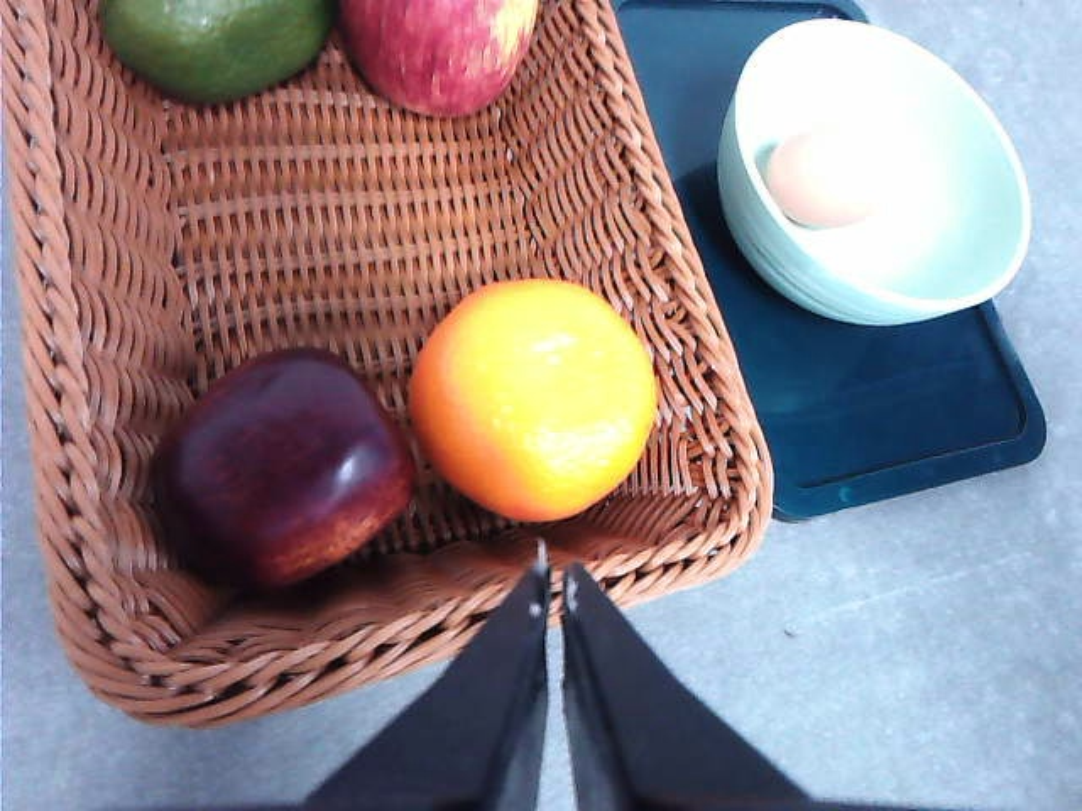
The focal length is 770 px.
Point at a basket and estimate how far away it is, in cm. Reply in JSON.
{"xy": [193, 240], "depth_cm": 26.5}
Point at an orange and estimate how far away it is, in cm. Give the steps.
Position in the image: (531, 387)
Opposite edges: (449, 483), (618, 314)
Apparent span = √((618 - 449)² + (483 - 314)²) = 239 px
Physical span ≈ 7.4 cm
Distance from the camera = focal length × physical span / apparent span = 770 × 7.4 / 239 = 23.8 cm
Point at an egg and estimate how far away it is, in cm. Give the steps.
Position in the image: (832, 173)
Opposite edges: (834, 124), (834, 227)
Apparent span = 227 - 124 = 103 px
Physical span ≈ 5.0 cm
Distance from the camera = focal length × physical span / apparent span = 770 × 5.0 / 103 = 37.4 cm
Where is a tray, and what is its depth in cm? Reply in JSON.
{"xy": [873, 413], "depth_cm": 34.3}
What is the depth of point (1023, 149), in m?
0.44
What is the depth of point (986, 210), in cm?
34.6
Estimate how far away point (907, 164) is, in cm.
37.3
